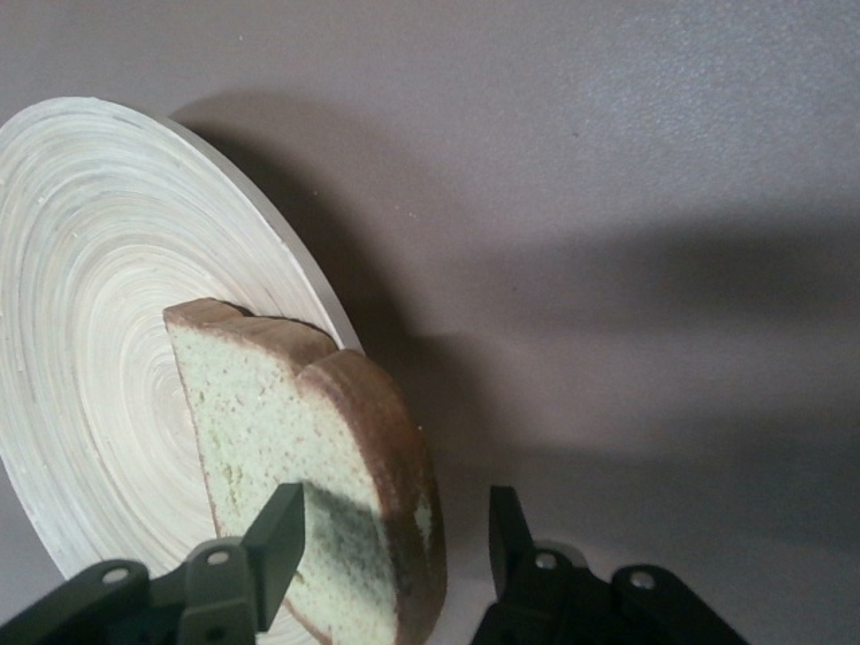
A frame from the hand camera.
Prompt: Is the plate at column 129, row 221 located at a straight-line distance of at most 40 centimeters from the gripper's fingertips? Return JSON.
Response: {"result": true}

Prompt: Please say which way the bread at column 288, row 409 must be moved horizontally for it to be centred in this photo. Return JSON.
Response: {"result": "right"}

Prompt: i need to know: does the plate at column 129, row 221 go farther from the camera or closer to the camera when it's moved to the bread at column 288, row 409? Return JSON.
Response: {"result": "closer"}

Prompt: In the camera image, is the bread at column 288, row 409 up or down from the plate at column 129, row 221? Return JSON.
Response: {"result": "down"}

